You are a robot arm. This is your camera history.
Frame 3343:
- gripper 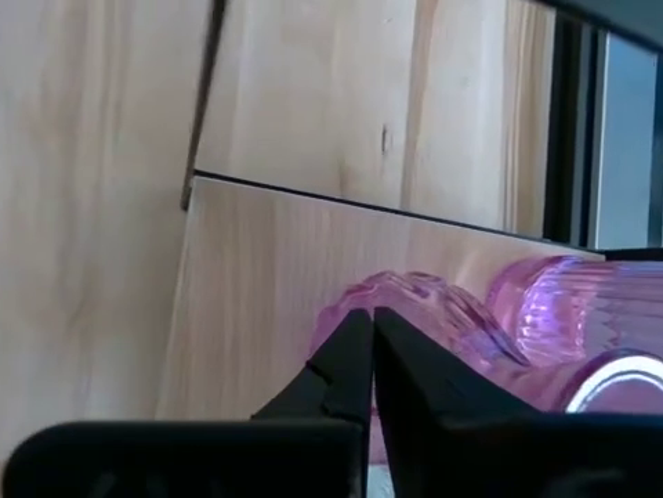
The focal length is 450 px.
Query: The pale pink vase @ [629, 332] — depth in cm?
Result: about 16.1 cm
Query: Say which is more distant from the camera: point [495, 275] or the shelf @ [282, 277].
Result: point [495, 275]
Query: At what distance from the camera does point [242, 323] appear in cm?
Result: about 16.0 cm
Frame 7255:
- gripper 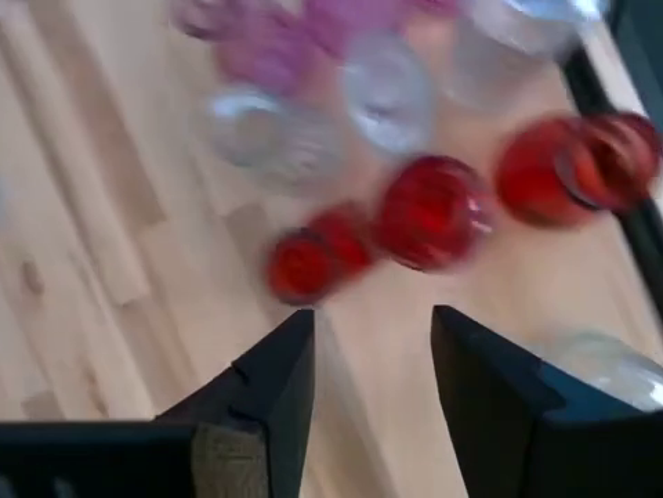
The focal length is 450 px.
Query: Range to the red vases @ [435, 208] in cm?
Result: about 18.2 cm
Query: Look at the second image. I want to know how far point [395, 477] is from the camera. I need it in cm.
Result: about 31.8 cm
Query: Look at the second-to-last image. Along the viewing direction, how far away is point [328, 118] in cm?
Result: about 22.0 cm
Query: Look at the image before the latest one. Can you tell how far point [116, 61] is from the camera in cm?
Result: about 18.8 cm
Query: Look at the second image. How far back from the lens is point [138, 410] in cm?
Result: about 40.3 cm
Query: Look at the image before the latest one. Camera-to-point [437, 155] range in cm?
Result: about 24.0 cm
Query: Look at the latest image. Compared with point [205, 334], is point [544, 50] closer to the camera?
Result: yes
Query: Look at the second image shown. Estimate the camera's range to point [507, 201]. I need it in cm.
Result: about 26.9 cm
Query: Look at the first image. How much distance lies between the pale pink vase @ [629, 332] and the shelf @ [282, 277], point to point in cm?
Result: about 12.7 cm
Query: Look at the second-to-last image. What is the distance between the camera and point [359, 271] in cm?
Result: about 17.6 cm
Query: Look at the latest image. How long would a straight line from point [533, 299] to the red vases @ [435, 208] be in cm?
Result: about 15.0 cm
